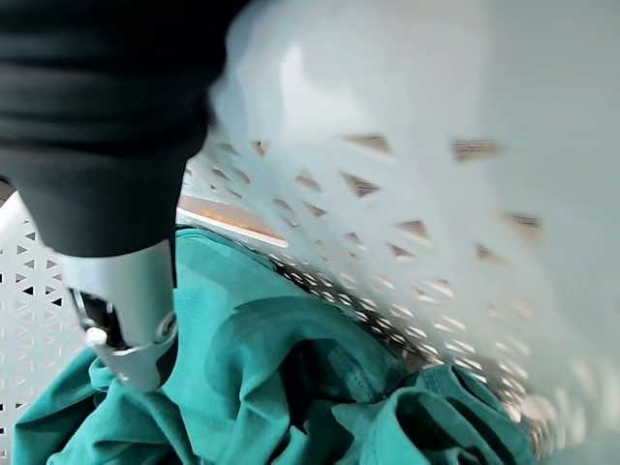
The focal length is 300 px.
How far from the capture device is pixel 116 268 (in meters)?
0.084

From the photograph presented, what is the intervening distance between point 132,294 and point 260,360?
53mm

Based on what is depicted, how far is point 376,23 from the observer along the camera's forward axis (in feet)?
0.180

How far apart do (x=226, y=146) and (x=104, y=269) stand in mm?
49

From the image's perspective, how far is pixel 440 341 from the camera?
0.141 meters

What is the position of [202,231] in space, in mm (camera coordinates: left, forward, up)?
(56, 186, 10)

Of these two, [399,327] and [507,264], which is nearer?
[507,264]

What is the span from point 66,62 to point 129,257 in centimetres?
4.7

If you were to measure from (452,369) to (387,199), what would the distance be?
3.08 inches

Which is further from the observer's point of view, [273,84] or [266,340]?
[266,340]

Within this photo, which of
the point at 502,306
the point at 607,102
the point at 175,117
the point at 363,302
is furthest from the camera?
the point at 363,302

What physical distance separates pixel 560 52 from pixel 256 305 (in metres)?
0.116

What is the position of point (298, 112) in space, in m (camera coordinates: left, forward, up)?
(-0.001, 0.082, 0.036)

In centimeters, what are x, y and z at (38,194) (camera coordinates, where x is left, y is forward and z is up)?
(5.9, 7.0, 1.2)

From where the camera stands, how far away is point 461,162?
0.067m

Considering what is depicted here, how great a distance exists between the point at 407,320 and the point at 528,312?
0.058 meters

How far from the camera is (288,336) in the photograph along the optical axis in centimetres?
12.1

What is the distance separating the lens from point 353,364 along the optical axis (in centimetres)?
12.3

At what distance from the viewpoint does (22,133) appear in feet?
0.196

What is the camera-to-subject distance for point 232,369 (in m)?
0.123

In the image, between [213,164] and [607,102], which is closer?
[607,102]

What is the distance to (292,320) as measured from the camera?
12.3 centimetres

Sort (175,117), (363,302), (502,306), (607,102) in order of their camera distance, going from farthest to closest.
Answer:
(363,302) → (502,306) → (175,117) → (607,102)
